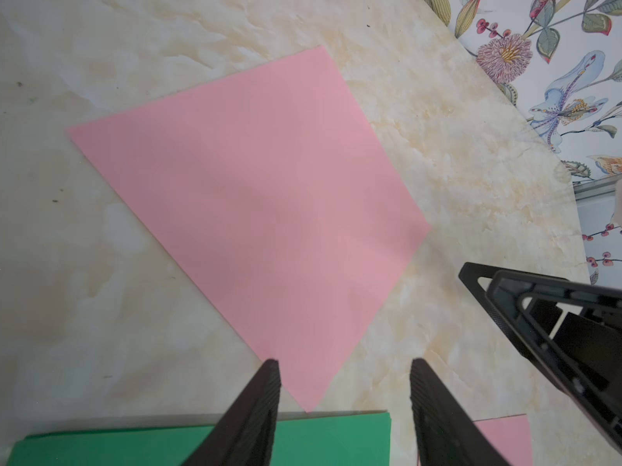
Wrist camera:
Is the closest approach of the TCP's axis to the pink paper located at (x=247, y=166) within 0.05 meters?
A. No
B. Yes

A

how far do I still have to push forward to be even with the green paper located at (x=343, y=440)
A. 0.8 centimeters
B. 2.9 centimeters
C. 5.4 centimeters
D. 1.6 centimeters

B

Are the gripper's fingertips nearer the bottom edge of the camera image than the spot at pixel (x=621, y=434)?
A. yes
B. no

B

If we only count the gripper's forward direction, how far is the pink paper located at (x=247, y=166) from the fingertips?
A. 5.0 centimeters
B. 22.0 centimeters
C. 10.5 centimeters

C

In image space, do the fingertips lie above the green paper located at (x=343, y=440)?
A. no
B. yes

B

